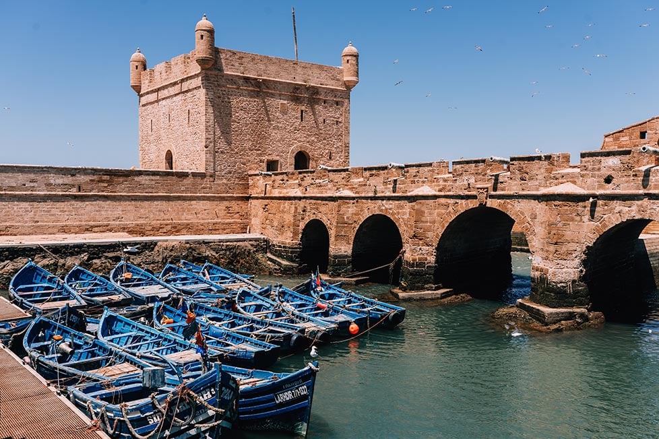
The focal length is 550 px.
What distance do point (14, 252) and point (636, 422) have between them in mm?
21820

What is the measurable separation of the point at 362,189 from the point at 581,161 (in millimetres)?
9352

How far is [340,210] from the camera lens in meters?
23.7

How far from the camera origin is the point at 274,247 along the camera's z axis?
27.2 metres

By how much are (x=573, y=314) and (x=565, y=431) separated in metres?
6.23

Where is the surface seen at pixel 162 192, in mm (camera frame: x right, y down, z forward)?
(-8448, -1377, 27562)

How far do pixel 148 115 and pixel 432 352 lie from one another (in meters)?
25.6

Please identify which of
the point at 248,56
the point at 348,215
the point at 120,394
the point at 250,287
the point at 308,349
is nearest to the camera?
the point at 120,394

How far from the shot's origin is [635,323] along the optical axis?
17.0 metres

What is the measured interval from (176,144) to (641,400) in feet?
85.0

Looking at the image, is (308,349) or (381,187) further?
(381,187)

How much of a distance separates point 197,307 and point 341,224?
911cm

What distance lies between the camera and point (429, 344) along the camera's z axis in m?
15.3

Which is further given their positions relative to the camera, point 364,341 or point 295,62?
point 295,62

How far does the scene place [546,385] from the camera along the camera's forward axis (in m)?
12.3

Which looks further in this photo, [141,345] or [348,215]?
[348,215]

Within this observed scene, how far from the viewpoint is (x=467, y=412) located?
11008 mm

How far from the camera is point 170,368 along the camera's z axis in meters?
10.7

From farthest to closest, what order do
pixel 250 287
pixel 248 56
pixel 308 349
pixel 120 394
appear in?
pixel 248 56, pixel 250 287, pixel 308 349, pixel 120 394

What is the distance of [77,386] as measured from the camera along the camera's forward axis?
9.63m

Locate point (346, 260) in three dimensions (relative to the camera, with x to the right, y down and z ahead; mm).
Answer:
(716, 1797, 23688)

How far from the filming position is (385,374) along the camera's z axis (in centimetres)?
1303

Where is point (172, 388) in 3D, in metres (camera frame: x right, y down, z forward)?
(-2.70, 2.91, 9.38)
